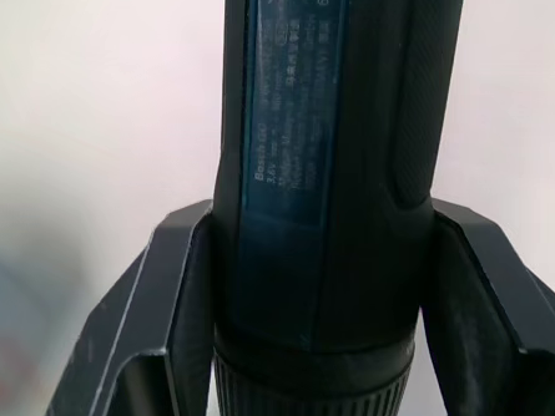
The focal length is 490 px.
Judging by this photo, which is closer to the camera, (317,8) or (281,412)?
(317,8)

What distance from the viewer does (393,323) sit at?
3.09 inches

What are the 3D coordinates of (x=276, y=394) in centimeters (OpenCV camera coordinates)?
(0.0, 3.1, 8.3)

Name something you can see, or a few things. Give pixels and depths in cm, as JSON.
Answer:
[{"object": "electric screwdriver", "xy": [334, 135], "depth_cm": 6.4}]

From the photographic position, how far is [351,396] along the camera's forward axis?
0.081m

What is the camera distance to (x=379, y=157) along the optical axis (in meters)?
0.066

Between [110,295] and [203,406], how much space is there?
0.085 feet

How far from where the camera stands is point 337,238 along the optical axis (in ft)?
0.228

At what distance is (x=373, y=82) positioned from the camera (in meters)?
0.063

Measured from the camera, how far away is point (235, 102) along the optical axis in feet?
0.230

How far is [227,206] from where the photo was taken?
0.076 meters

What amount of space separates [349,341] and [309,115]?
1.42 inches

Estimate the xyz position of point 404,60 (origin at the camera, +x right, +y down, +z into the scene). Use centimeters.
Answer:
(1.7, -2.0, 6.3)

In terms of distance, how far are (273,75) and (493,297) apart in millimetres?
41

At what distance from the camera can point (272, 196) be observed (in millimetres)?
70

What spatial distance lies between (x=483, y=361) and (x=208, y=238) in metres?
0.044

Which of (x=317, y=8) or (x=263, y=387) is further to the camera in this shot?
(x=263, y=387)
